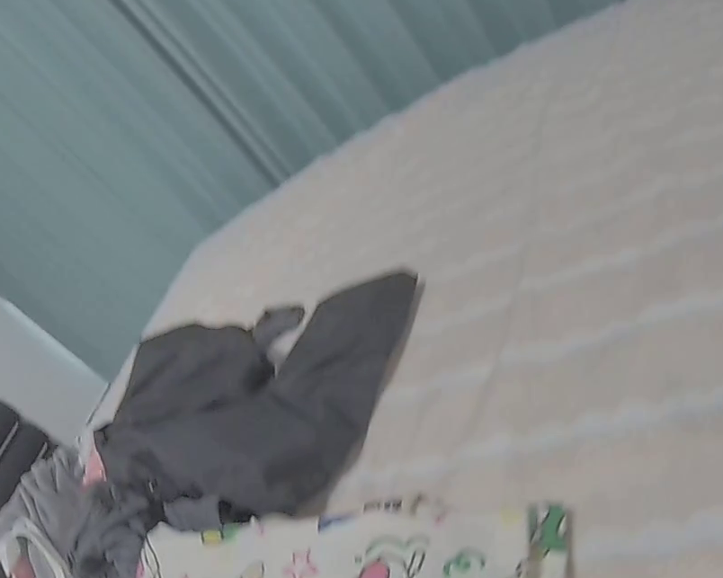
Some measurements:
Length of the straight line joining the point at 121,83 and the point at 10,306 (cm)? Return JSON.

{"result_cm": 139.3}

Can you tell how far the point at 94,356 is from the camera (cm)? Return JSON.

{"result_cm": 232.7}

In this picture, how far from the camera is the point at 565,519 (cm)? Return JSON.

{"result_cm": 22.1}

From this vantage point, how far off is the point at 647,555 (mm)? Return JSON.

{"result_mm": 186}

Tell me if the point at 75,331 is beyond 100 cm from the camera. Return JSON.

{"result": true}

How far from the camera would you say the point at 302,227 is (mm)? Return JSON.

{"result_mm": 928}

